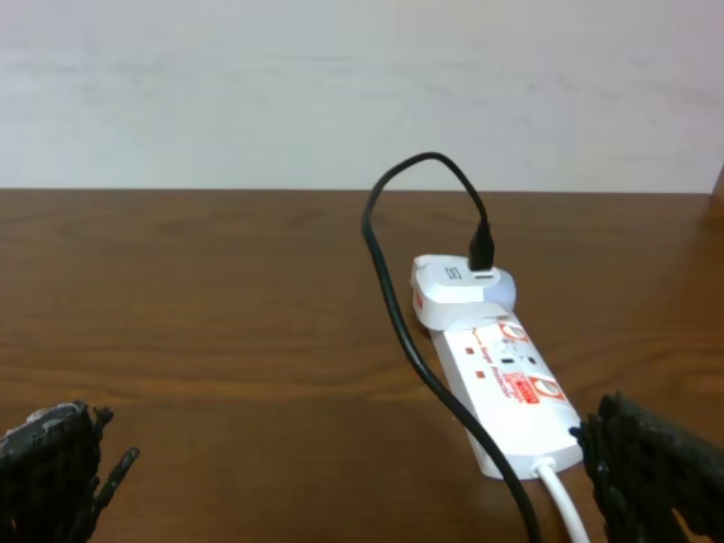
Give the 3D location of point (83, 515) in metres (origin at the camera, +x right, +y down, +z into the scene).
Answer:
(-0.051, 0.045, 0.087)

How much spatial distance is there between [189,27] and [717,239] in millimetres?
616

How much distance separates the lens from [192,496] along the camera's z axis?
254mm

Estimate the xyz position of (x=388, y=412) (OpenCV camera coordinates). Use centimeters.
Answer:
(1.6, 9.0, 31.3)

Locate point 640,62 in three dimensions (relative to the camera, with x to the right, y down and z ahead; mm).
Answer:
(324, -244, 586)

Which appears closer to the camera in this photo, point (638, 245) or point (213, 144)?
point (638, 245)

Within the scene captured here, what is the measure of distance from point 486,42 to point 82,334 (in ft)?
1.655

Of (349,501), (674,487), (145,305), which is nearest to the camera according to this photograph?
(674,487)

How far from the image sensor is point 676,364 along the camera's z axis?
37.2 cm

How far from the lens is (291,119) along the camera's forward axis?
57.2 cm

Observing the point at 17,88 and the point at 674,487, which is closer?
the point at 674,487

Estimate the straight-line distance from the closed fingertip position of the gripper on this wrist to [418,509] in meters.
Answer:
0.189

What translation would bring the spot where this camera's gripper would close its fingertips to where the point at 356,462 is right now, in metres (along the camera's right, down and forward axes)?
(0.003, 0.075, 0.185)

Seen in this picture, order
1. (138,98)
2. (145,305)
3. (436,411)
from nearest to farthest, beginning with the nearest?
(436,411)
(145,305)
(138,98)

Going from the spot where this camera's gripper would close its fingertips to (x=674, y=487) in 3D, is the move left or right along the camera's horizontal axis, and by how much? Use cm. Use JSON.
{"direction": "right", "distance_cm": 5.0}

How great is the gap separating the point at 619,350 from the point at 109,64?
1.850ft

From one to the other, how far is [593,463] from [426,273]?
0.288 meters

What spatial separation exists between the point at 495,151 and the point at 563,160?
9.3 cm

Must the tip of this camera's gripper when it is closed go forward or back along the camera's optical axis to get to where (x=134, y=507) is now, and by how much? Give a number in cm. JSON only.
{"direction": "forward", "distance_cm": 15.2}

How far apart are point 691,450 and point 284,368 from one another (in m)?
0.291

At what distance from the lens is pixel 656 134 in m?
0.637

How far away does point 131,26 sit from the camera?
496 mm

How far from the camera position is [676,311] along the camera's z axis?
43.1 cm

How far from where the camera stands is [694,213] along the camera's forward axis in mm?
614

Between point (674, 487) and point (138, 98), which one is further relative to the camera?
point (138, 98)

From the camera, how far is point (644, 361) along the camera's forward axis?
37.2 centimetres

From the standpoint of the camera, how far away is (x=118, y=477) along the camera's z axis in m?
0.254
